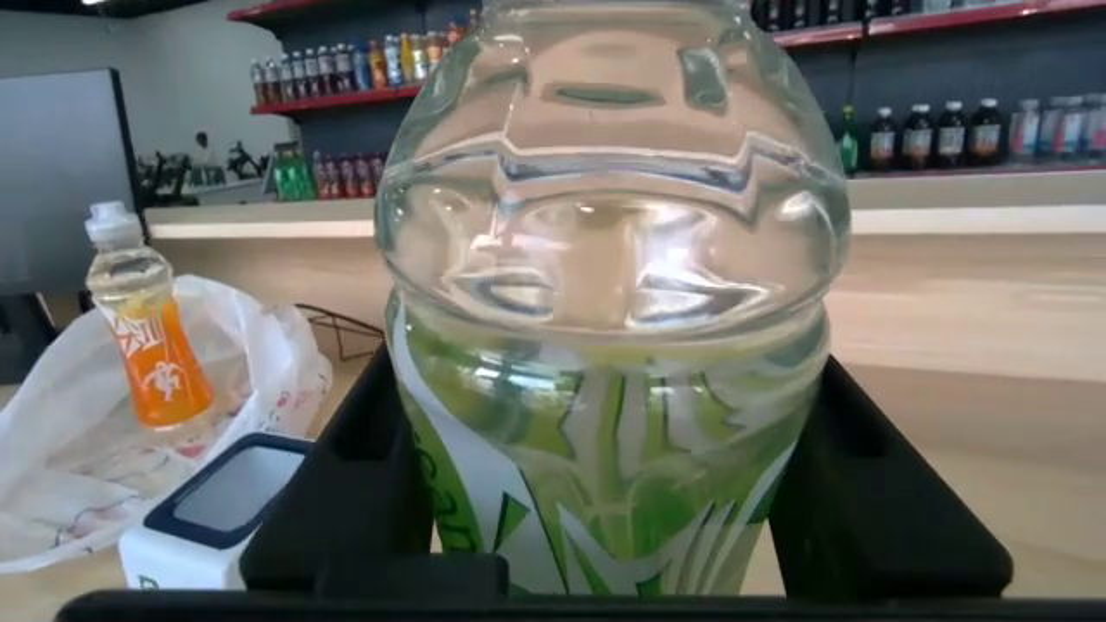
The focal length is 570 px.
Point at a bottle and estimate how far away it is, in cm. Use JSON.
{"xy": [128, 282], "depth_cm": 50.8}
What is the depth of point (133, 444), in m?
0.550
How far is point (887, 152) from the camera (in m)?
1.546
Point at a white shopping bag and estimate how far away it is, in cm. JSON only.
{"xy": [90, 467], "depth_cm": 52.1}
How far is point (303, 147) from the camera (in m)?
2.220
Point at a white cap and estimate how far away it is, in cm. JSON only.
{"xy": [113, 225], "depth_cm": 50.3}
